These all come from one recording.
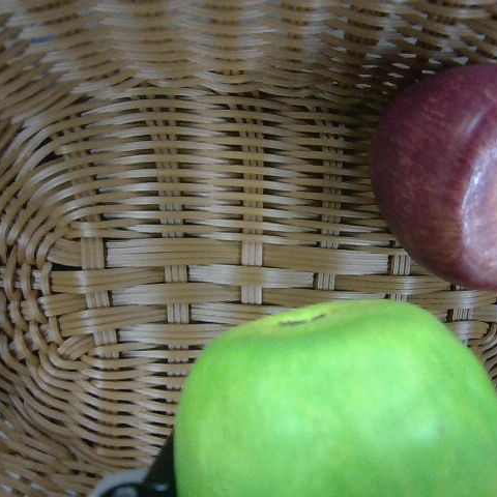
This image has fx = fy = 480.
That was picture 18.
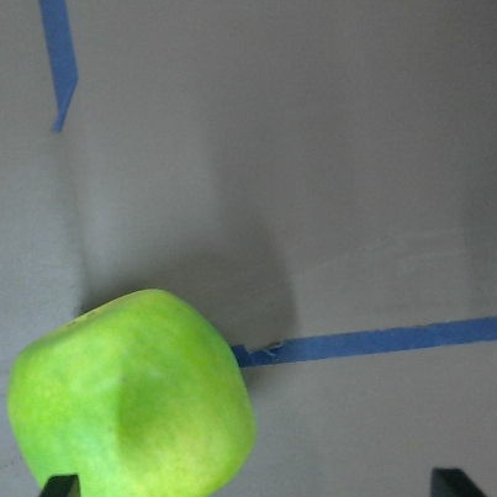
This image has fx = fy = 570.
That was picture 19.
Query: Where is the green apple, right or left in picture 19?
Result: Left
